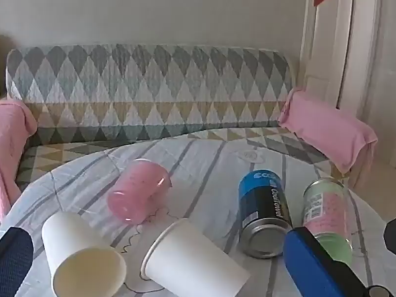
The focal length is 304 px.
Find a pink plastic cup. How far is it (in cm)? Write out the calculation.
Location: (139, 191)
Edge pixels: (120, 220), (160, 165)
Size in pixels = √((160 − 120)² + (220 − 165)²) = 68 px
Physical size ≈ 8.7 cm
Distance = focal length × physical size ÷ size in pixels = 304 × 8.7 ÷ 68 = 38.9 cm
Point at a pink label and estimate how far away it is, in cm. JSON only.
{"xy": [328, 212], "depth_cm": 30.4}
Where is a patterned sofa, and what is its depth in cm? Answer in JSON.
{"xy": [148, 93], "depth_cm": 145.7}
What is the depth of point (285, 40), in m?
1.78
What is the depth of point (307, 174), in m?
0.50
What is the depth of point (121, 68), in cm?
142.0
